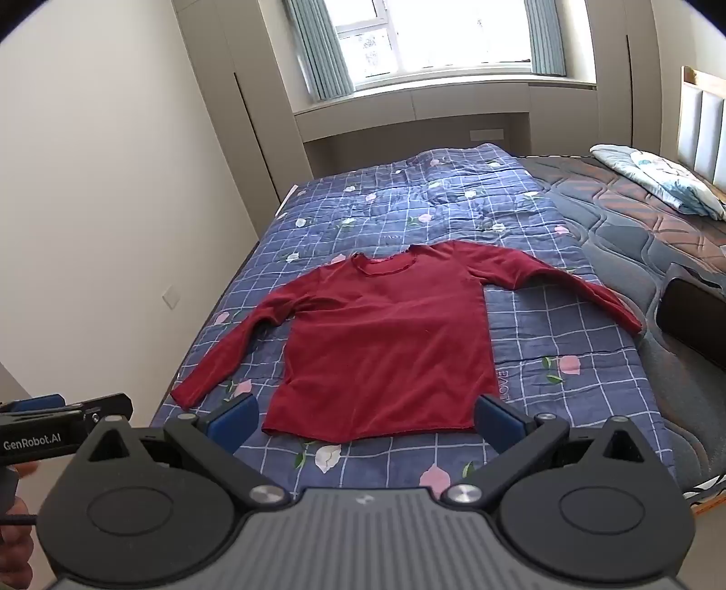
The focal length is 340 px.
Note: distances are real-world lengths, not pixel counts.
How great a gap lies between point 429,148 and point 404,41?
0.853 metres

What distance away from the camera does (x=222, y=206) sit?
1906 mm

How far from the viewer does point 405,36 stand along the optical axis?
5.749 ft

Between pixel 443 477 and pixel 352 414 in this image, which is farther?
pixel 352 414

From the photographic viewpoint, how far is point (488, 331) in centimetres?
56.3

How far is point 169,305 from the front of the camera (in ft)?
4.801

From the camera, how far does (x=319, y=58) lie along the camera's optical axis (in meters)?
1.739

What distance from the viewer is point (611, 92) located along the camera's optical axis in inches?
48.88

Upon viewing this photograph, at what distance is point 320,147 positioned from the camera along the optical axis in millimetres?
2036

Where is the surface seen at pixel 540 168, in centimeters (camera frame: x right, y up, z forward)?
(72.5, 61.6, 117.3)

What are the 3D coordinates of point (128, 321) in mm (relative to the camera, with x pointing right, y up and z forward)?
(-1040, -24, 1208)

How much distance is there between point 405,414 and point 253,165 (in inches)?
78.27

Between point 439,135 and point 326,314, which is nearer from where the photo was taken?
point 326,314

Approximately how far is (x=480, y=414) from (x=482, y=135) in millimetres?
2474

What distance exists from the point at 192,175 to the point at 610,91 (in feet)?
8.220

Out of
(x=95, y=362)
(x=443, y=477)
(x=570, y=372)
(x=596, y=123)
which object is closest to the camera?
(x=443, y=477)

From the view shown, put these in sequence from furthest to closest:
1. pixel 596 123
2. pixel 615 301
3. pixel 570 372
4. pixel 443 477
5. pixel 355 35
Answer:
1. pixel 355 35
2. pixel 596 123
3. pixel 615 301
4. pixel 570 372
5. pixel 443 477

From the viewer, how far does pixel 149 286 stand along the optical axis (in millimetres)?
1340

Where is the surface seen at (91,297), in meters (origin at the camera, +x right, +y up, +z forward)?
(-1.104, 0.073, 1.017)

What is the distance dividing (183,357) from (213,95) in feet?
5.183

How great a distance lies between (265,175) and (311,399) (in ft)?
6.077

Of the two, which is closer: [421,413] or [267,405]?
[421,413]

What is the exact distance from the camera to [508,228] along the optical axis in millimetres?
813
